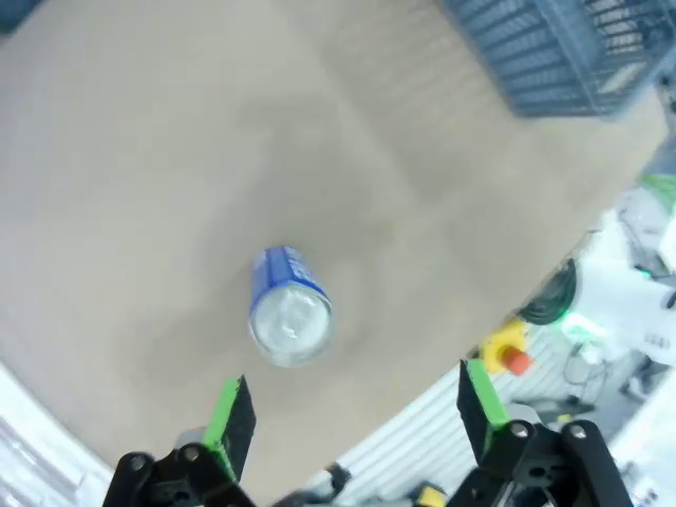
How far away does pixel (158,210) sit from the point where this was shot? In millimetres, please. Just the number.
310

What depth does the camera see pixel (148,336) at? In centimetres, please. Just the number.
33.4

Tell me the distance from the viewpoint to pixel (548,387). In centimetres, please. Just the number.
65.6

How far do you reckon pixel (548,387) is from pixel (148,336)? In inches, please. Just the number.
27.2

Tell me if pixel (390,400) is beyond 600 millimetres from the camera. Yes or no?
no

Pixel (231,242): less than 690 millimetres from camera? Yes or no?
yes

